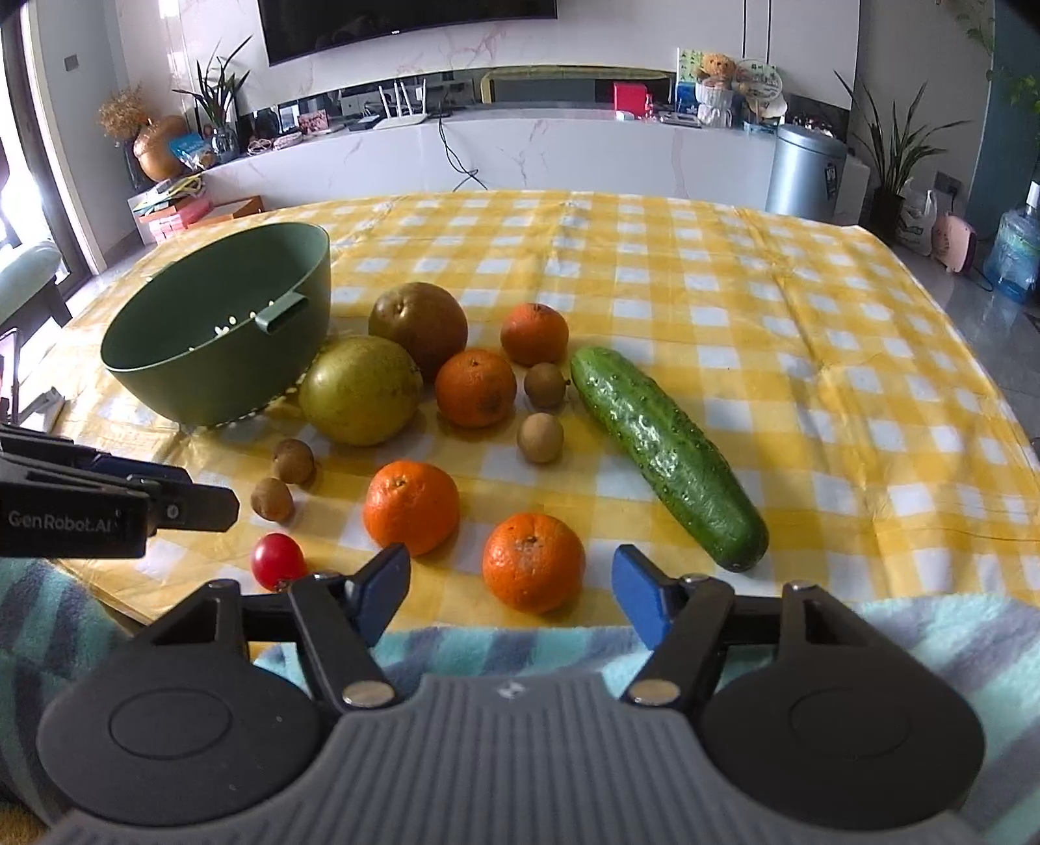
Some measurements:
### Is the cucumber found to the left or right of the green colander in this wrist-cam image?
right

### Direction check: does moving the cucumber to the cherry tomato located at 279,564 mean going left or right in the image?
left

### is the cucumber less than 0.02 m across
No

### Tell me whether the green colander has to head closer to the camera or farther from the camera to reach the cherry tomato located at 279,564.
closer

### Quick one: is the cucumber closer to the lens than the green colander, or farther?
closer

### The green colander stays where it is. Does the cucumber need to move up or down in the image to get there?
up

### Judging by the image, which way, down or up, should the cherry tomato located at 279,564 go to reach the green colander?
up

